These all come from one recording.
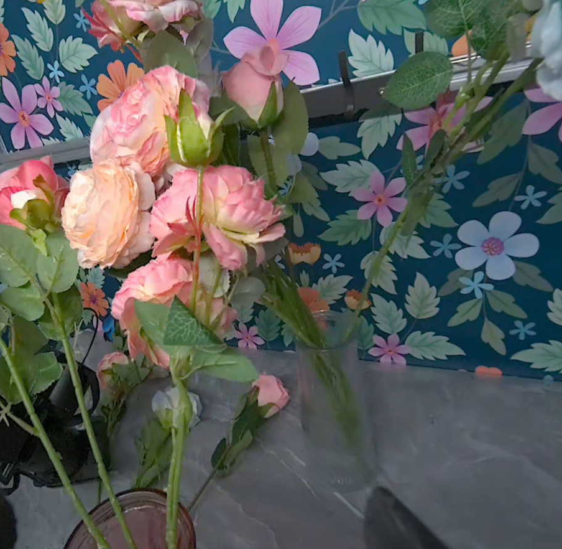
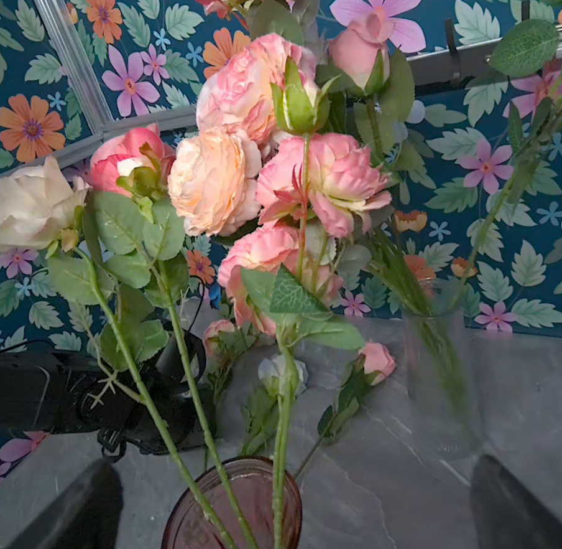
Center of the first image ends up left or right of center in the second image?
right
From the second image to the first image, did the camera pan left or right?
right
